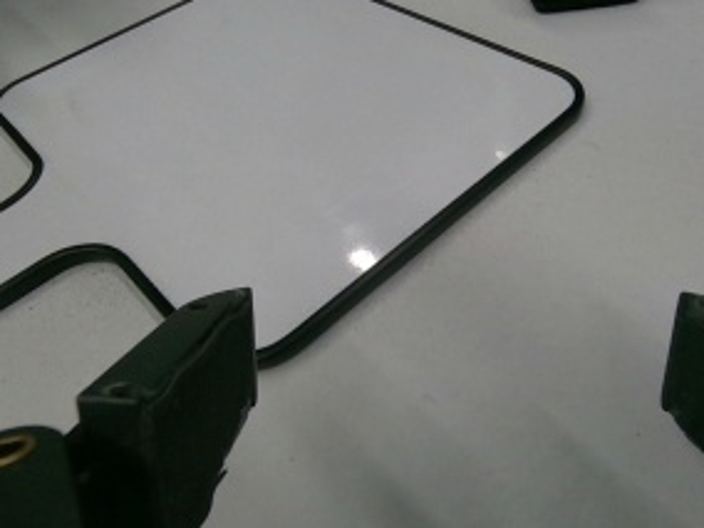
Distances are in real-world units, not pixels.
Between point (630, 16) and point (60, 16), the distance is 0.29 metres.
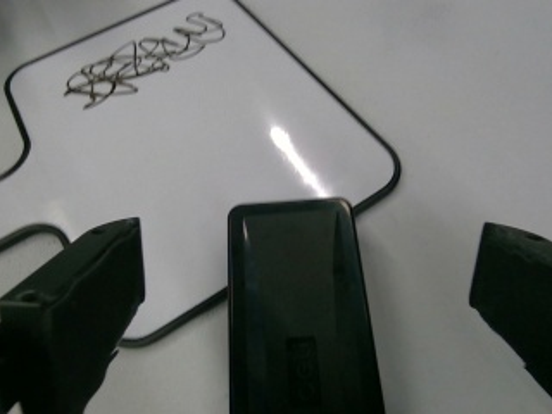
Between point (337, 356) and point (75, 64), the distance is 0.24 metres.
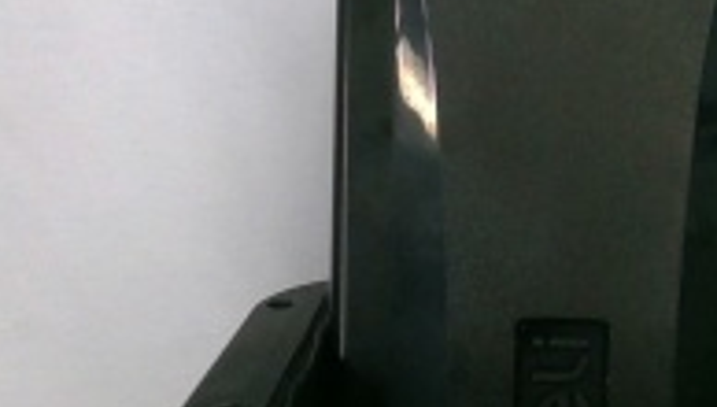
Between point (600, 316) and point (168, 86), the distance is 0.09 metres.
